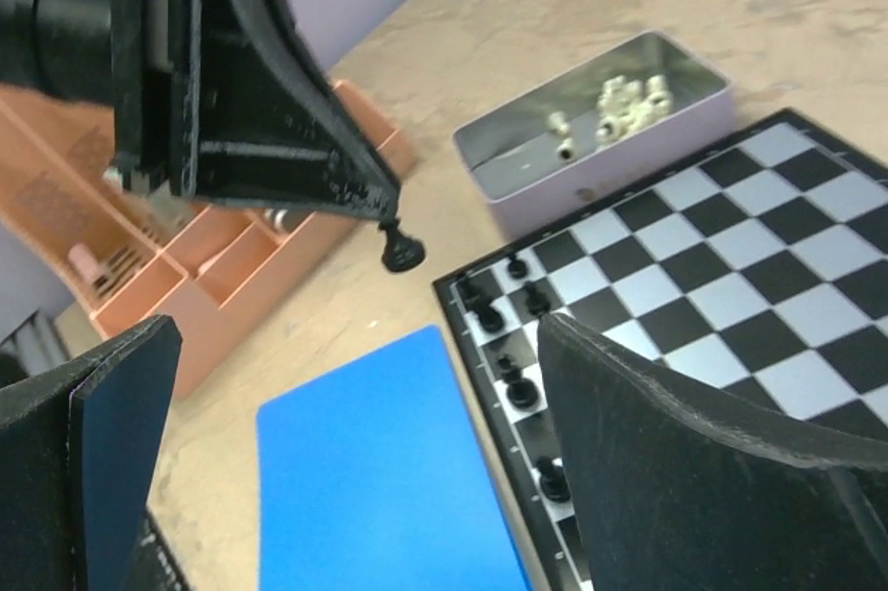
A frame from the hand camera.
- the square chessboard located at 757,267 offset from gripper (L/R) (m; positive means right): 0.234
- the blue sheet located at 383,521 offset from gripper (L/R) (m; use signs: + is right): 0.014
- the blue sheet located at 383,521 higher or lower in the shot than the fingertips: lower
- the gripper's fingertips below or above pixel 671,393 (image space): above
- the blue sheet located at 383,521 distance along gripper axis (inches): 1.1
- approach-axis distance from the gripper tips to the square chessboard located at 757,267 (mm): 140
